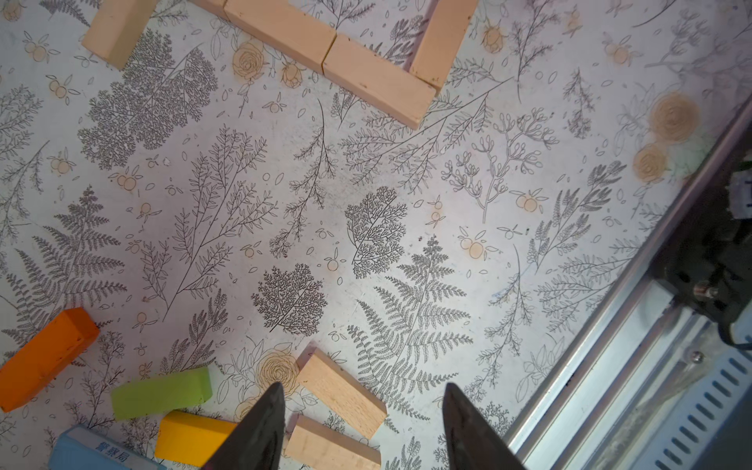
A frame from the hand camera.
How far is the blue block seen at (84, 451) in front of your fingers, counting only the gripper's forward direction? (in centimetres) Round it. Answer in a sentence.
Along the tool axis, the blue block seen at (84, 451) sits beyond the tool tip by 6 centimetres.
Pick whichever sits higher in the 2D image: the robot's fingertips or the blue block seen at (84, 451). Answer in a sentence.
In the 2D image, the robot's fingertips appear higher than the blue block seen at (84, 451).
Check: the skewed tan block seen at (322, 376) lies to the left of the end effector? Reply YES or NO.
YES
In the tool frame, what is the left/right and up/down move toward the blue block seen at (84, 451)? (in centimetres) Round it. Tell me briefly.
Shift 23 centimetres to the left and 15 centimetres down.
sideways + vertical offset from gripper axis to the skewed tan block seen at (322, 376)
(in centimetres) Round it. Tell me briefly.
Go 3 centimetres to the left and 9 centimetres down.
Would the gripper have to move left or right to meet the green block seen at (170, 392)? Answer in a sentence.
Measured against the claw, the green block seen at (170, 392) lies left.
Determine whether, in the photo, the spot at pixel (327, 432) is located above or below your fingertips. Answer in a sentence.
The spot at pixel (327, 432) appears below the fingertips in the photo.
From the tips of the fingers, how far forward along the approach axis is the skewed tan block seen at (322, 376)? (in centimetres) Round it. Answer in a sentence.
Only counting the approach direction, the skewed tan block seen at (322, 376) is forward of the fingertip plane by 8 centimetres.
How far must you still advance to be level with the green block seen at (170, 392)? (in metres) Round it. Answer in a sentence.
The gripper's remaining advance to be level with the green block seen at (170, 392) is 0.08 metres.
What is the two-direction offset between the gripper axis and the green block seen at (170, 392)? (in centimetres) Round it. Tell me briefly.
It's 16 centimetres to the left and 11 centimetres down.
